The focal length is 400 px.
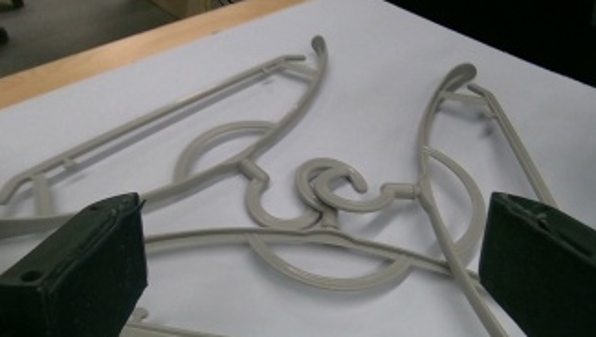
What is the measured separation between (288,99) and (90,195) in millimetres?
221

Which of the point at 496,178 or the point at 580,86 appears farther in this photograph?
the point at 580,86

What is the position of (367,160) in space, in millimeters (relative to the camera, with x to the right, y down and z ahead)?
(64, -7, 378)

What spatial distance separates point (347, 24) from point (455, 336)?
0.444 m

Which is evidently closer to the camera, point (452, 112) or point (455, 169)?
point (455, 169)

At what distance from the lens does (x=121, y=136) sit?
368 millimetres

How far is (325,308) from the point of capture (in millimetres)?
266

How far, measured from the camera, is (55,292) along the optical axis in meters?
0.058

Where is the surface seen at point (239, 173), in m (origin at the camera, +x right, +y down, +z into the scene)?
(-0.052, 0.004, 0.349)

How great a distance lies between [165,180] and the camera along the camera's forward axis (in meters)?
0.335

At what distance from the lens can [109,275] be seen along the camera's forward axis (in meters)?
0.074

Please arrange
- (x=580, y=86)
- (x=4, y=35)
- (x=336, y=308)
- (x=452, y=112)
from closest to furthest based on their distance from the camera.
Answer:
(x=336, y=308)
(x=452, y=112)
(x=580, y=86)
(x=4, y=35)

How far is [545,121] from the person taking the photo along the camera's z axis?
1.457ft

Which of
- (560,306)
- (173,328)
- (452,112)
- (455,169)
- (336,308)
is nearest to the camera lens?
(560,306)

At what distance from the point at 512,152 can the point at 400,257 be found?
0.188 meters

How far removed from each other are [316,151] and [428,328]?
183mm

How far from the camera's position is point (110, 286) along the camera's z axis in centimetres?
7.5

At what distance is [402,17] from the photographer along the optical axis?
1.984 feet

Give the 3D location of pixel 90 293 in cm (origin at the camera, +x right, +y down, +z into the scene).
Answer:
(-3.7, 2.3, 6.8)

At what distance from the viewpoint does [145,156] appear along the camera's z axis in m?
0.353

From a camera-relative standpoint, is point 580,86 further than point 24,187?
Yes

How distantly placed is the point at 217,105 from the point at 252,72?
62 mm

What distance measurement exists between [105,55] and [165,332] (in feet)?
1.279
